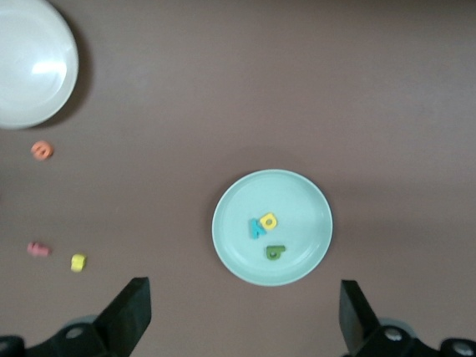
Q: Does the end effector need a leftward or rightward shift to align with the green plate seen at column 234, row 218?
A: left
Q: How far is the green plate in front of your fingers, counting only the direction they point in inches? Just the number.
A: 14.8
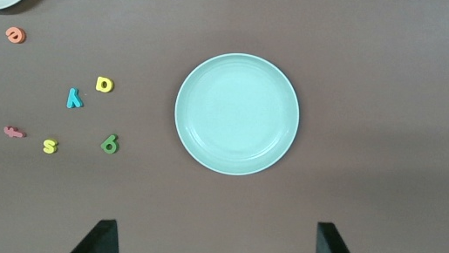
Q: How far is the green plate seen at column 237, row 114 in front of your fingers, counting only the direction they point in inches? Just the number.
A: 15.7
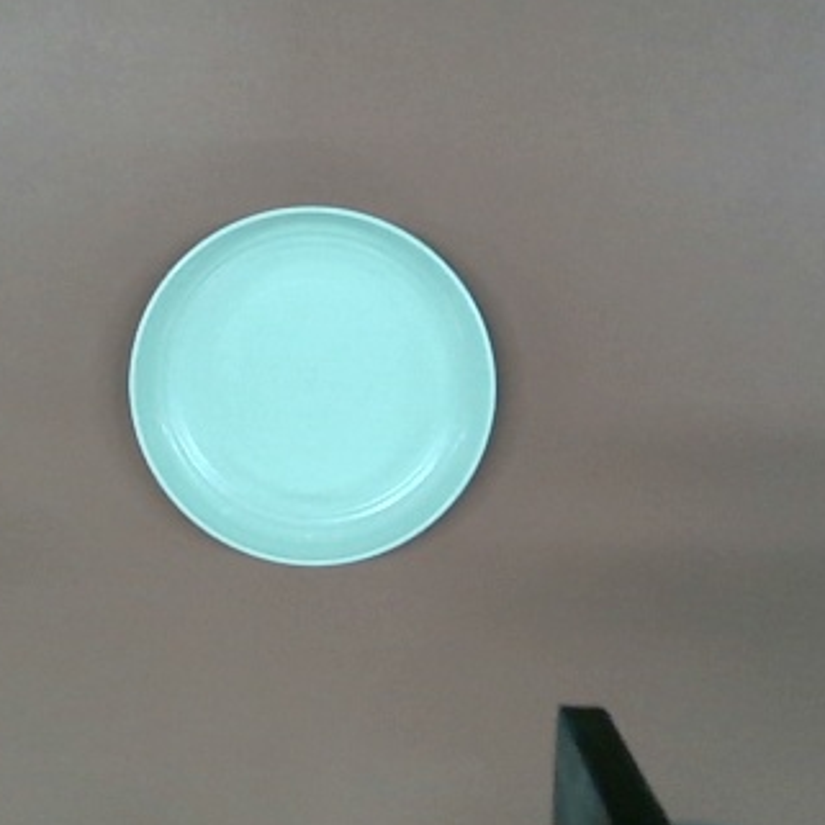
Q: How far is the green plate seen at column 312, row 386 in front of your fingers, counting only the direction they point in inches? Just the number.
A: 15.7
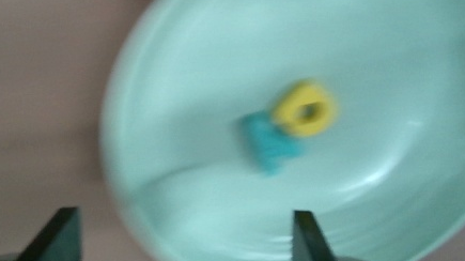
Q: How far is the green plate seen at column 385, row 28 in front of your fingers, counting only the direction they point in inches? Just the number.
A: 1.6
